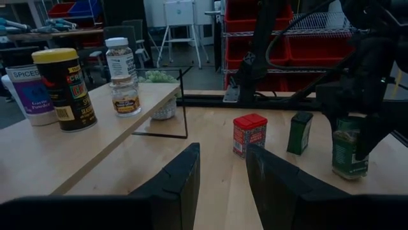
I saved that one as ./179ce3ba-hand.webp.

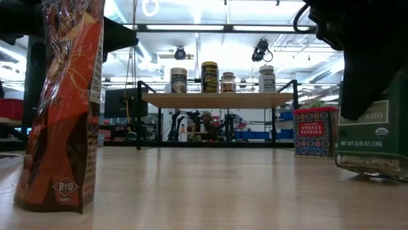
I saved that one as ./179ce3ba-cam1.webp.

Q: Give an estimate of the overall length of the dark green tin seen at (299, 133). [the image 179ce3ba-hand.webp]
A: 9.5 cm
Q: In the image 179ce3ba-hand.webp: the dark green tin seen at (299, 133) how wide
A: 4.2 cm
